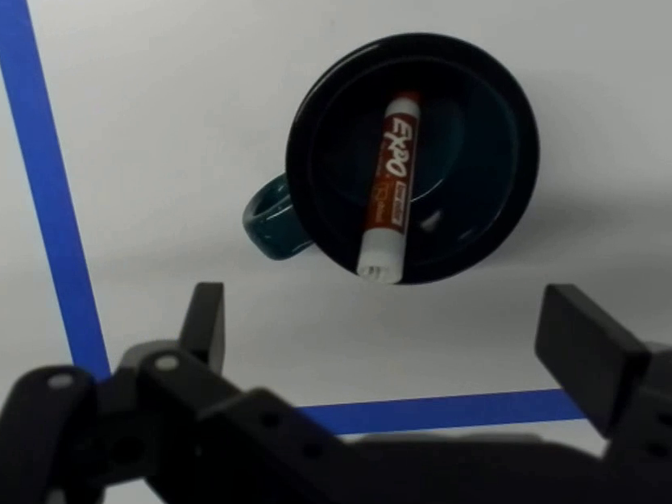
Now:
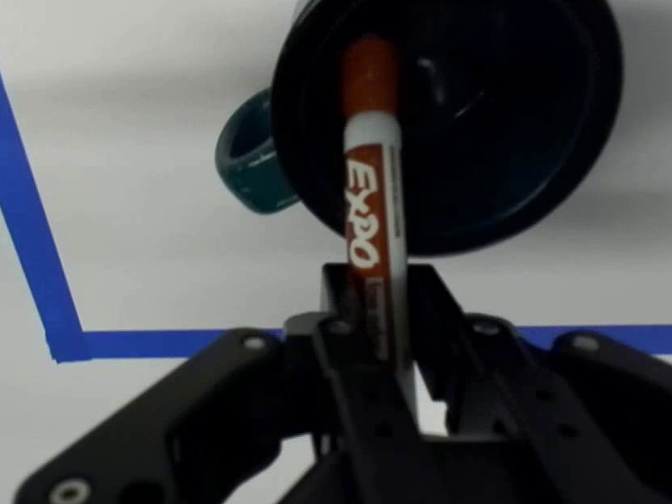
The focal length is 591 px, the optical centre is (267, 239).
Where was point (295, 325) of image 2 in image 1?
on the gripper
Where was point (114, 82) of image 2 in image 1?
[162, 185]
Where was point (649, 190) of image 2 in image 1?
[602, 246]
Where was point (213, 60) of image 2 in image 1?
[239, 162]
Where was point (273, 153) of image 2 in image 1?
[290, 206]
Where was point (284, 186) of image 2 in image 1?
[299, 232]
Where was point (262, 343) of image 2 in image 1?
on the gripper
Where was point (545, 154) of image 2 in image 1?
[492, 198]
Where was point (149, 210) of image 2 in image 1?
[189, 290]
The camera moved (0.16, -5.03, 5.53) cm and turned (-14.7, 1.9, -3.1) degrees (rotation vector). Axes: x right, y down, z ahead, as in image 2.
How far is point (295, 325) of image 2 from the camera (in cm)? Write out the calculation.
Match in image 1: it moves with the camera, so can't triangulate
Estimated depth ≈ 13.6 cm
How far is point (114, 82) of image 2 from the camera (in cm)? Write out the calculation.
Match in image 1: (162, 185)
Lens distortion: small
With the camera's turn undone = (162, 185) rotated by (14.7, -1.9, 3.1) degrees = (142, 17)
Parallax in y = 17 - 82 = -65 px
Pixels from centre = 17 - 239 = -222 px
Depth = (focal length × move down - pixels from centre × move ahead) / parallax = (591 × (-5.03) - (-222) × 5.53) / (-65) = (-2972.73 - (-1227.66)) / (-65) = -1745.07 / (-65) = 26.8 cm
